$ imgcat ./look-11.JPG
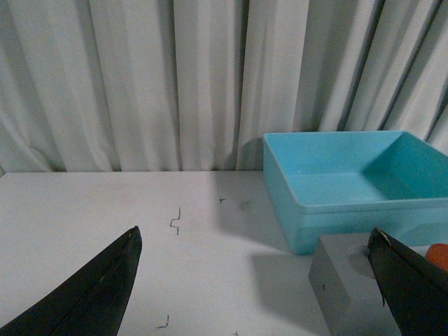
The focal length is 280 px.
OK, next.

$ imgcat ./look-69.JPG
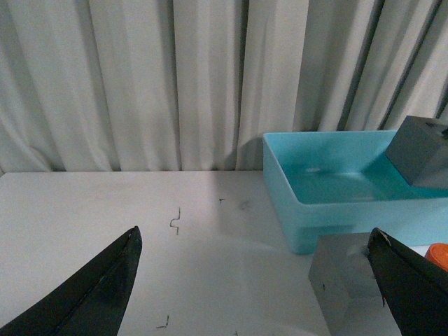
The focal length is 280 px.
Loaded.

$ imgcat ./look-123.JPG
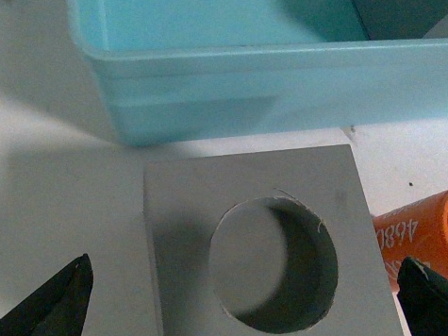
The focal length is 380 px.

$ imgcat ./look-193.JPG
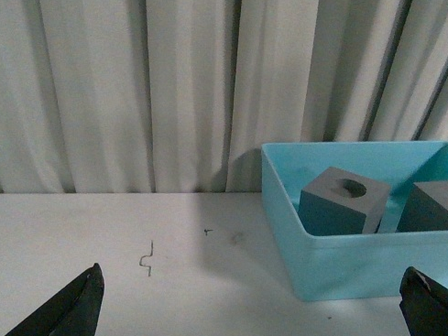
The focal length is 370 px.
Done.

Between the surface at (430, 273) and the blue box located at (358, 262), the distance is 9.6 centimeters.
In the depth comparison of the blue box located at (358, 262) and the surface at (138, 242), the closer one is the blue box located at (358, 262).
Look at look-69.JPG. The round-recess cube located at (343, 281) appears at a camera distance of 29.1 centimeters.
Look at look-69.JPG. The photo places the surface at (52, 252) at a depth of 43.2 centimeters.
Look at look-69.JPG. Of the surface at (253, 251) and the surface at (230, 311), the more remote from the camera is the surface at (253, 251).
